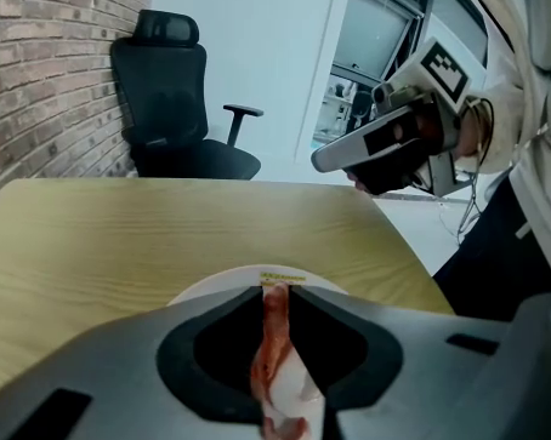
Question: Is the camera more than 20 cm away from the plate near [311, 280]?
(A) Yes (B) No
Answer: B

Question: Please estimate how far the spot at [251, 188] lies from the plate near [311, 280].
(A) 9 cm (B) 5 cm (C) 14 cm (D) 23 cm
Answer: C

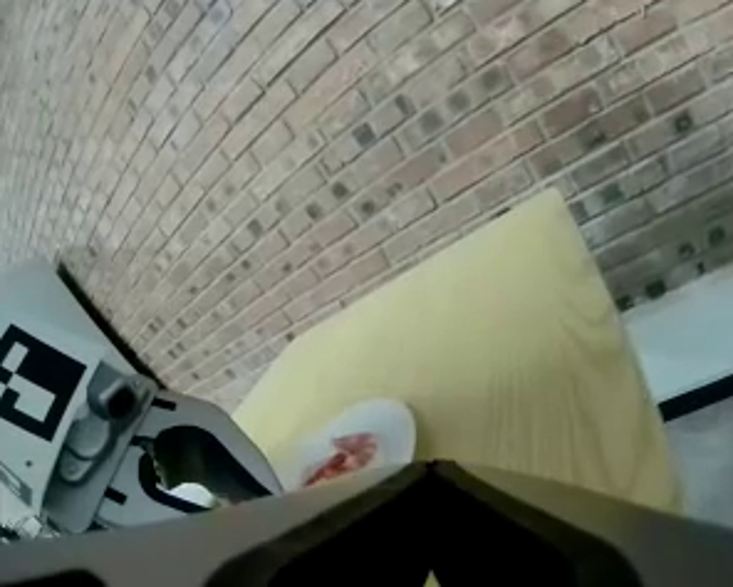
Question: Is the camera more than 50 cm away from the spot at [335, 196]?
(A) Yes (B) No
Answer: A

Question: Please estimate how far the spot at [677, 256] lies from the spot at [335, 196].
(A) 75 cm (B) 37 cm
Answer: A

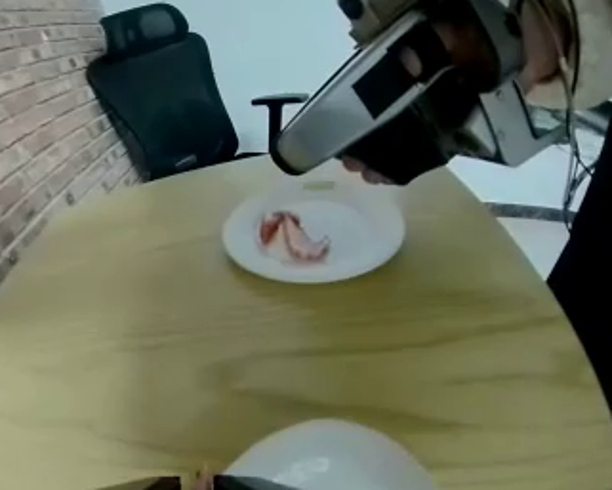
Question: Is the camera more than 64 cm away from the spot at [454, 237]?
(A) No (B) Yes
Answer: A

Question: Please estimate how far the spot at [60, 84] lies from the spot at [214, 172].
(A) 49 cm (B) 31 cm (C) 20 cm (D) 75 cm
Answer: D

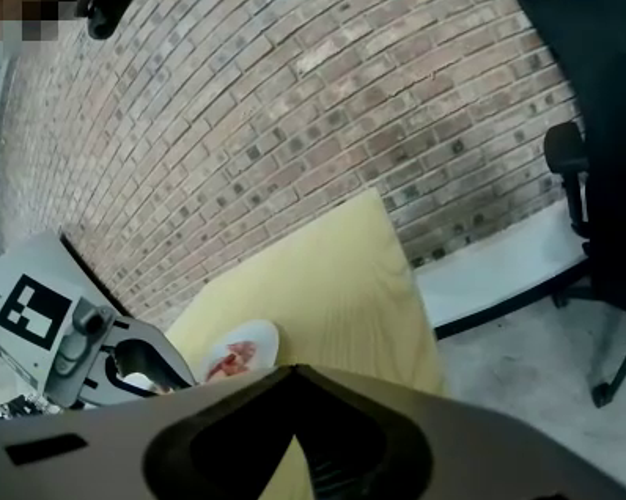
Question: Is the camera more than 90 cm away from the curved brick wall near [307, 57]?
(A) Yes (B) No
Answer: B

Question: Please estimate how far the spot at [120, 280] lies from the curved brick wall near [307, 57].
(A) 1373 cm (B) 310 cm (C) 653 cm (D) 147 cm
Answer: D

